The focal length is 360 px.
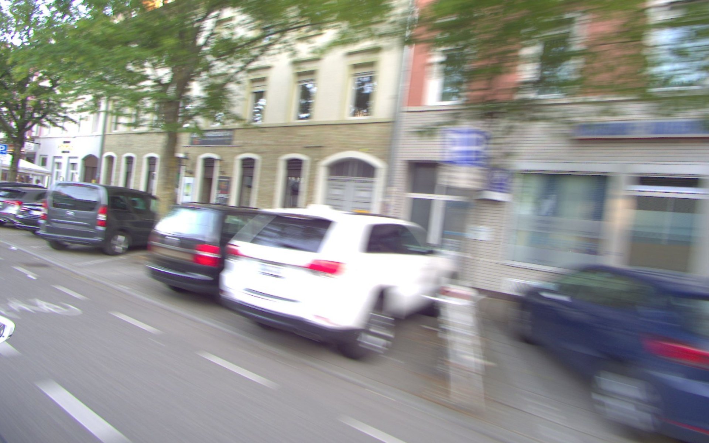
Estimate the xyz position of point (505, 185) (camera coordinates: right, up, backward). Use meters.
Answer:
(3.87, 1.14, -9.43)

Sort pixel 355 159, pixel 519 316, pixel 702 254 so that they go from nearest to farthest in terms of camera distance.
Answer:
pixel 519 316 → pixel 702 254 → pixel 355 159

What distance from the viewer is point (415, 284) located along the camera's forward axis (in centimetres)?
550

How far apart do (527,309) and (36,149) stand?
34227mm

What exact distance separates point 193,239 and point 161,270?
29.2 inches

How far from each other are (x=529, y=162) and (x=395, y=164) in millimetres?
3731

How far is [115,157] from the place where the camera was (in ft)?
67.2

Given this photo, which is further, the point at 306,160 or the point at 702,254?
the point at 306,160

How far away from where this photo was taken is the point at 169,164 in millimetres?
9652

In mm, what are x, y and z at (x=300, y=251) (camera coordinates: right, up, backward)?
(-593, -205, -3912)

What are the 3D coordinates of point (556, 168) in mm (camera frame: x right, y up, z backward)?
(4923, 1478, -8943)

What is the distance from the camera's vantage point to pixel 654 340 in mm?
3163

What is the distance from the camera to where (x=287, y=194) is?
14.2m

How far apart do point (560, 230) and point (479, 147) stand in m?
5.93

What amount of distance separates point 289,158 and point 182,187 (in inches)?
256

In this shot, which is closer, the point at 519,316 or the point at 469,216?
the point at 469,216

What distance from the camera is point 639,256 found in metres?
8.09

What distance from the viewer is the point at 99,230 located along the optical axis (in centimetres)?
903

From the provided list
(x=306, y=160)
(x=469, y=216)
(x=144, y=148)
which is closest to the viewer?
(x=469, y=216)

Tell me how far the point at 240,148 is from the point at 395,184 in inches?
289

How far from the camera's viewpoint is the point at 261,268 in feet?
13.6

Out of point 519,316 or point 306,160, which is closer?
point 519,316

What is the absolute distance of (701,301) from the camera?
309 cm
